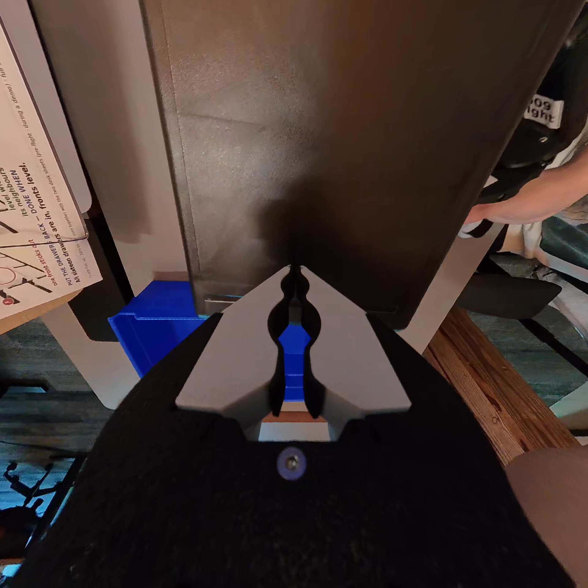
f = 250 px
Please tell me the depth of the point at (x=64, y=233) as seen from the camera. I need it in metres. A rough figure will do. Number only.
0.23
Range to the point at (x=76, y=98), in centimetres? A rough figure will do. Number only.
26
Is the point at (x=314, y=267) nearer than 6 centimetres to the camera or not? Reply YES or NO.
NO
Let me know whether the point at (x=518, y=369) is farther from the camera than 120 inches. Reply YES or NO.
NO
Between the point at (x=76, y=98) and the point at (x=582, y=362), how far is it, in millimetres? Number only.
1137
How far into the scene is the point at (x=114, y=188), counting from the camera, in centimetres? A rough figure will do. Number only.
32
